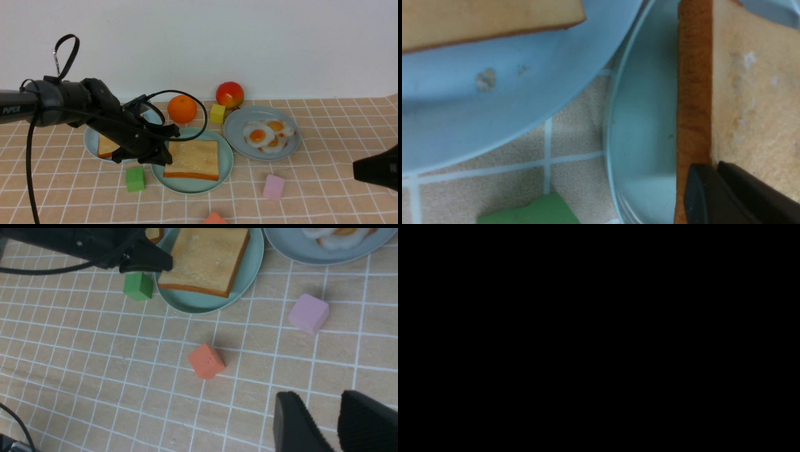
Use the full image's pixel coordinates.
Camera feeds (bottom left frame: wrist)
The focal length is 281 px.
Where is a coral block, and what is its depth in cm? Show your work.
Location: (206, 361)
Endpoints: (196, 348), (215, 375)
Size in pixels = √((215 − 196)² + (375 − 348)²) = 33 px
True size ≈ 4.7 cm
Distance = focal length × true size ÷ size in pixels = 281 × 4.7 ÷ 33 = 40.0 cm
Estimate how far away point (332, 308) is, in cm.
36.7
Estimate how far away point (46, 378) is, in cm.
55.1
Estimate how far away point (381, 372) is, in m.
0.327
